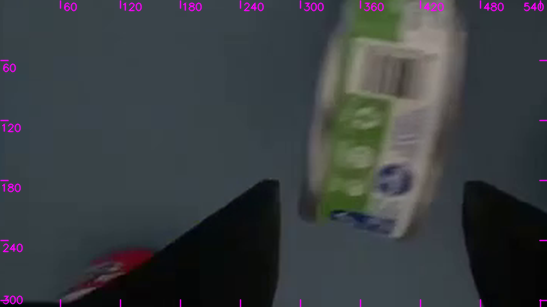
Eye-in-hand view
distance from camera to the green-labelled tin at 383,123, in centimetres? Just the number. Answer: 10.8
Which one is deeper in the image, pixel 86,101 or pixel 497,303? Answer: pixel 86,101
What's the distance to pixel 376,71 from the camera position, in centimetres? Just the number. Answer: 10.6
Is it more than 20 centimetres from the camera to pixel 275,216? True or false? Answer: False
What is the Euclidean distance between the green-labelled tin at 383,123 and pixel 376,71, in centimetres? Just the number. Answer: 1.2
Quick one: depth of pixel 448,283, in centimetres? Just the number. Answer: 22.7
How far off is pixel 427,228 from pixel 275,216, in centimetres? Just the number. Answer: 15.0
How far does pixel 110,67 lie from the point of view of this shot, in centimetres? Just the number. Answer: 22.0
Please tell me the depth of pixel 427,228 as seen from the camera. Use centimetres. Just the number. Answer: 22.0
